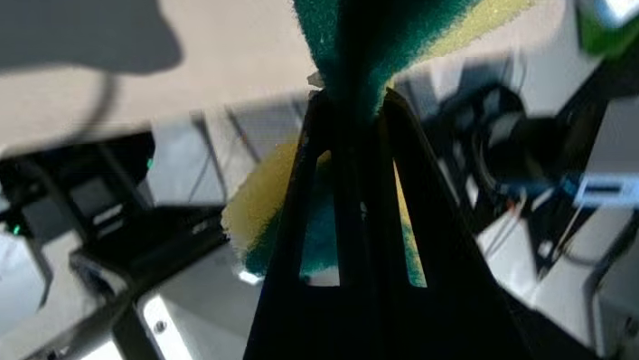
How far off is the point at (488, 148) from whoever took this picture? 649 mm.
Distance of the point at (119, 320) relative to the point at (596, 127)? 457 mm.
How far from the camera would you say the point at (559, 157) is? 575 mm.
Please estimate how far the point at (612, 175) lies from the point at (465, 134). 175 mm.
